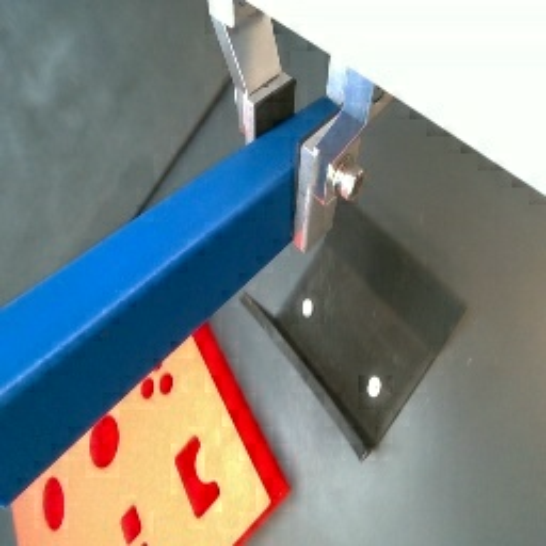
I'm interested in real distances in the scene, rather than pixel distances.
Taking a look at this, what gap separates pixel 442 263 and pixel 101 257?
26.6 centimetres

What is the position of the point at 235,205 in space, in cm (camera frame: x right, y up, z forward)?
(-1.1, 1.8, 11.5)

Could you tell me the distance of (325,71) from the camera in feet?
1.210

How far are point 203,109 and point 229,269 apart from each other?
331 mm

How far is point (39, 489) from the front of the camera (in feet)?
1.045

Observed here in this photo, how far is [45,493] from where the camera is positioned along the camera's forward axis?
12.52 inches

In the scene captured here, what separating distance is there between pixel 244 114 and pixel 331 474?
228 millimetres

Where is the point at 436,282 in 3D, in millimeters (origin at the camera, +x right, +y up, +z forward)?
(130, -4, 255)

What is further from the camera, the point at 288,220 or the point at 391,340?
the point at 391,340

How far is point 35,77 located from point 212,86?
0.191 metres

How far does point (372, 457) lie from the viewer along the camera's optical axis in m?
0.266

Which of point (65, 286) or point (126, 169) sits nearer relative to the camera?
point (65, 286)

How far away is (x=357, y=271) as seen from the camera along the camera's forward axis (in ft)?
0.966

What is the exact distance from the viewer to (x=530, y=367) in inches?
9.50

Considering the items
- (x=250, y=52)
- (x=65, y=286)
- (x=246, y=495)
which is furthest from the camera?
(x=246, y=495)

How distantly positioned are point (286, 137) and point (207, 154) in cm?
28.3

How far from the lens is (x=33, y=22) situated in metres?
0.348

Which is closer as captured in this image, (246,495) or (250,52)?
(250,52)

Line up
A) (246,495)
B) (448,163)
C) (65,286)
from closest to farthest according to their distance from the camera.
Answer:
1. (65,286)
2. (246,495)
3. (448,163)

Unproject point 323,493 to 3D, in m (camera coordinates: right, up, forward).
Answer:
(0.047, -0.135, 0.273)

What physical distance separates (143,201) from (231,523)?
29.5 centimetres

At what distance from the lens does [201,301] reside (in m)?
0.116

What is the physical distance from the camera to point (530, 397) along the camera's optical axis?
9.35 inches
